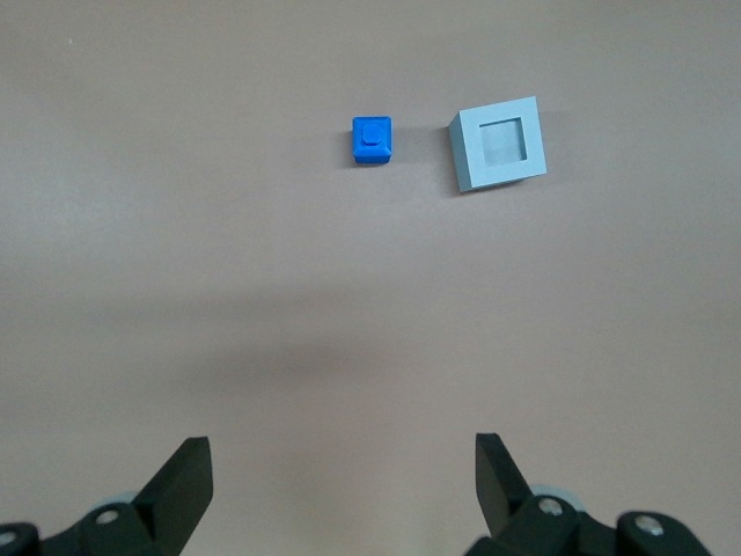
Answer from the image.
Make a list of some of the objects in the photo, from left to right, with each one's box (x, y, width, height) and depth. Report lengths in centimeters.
- blue toy block: [353, 116, 39, 48], 53.4 cm
- blue toy block: [449, 97, 97, 95], 52.5 cm

